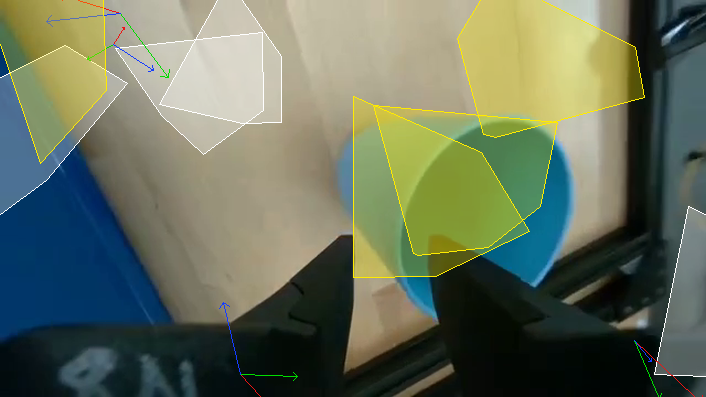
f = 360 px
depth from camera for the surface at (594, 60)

Approximately 24.0 centimeters

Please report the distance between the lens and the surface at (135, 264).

Approximately 16.3 centimeters

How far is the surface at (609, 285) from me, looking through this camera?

Approximately 29.1 centimeters

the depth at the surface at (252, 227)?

Approximately 18.5 centimeters

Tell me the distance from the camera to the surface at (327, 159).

Approximately 19.0 centimeters

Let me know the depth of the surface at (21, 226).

Approximately 14.8 centimeters

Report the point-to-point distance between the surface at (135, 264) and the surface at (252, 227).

Approximately 5.5 centimeters

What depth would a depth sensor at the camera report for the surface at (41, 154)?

Approximately 14.4 centimeters

